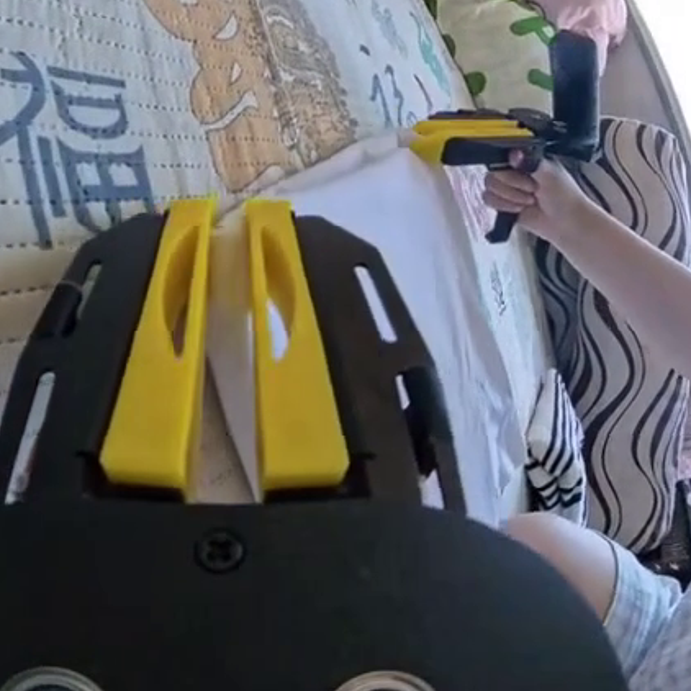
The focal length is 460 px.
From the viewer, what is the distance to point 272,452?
2.78 inches

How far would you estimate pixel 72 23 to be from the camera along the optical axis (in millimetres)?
116

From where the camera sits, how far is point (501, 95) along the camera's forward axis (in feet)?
2.729

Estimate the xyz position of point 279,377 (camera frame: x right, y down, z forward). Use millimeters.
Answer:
(-11, 6, 80)

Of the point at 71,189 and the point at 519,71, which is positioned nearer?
the point at 71,189

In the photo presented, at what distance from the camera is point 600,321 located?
3.177 ft

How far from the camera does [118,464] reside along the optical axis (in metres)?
0.064

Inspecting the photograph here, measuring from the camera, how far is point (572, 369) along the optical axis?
1.045 m

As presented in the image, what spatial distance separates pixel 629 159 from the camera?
3.035 ft

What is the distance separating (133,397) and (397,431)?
0.141ft

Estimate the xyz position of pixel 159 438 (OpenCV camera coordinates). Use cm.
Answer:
(-2.8, 1.6, 6.8)

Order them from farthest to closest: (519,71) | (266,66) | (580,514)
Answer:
(519,71) → (580,514) → (266,66)

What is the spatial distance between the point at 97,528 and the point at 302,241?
0.073 m

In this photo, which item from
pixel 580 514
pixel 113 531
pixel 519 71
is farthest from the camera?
pixel 519 71

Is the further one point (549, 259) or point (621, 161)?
point (549, 259)

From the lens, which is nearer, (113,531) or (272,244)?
(113,531)

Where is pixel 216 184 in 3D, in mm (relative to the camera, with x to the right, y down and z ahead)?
(-54, -67, 181)

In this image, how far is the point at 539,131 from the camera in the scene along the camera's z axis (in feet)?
1.128

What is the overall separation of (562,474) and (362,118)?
522 millimetres

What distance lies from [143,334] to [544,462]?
63.2cm

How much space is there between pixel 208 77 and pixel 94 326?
6.40 inches

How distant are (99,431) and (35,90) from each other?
0.381 feet

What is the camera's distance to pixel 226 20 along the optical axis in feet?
0.654
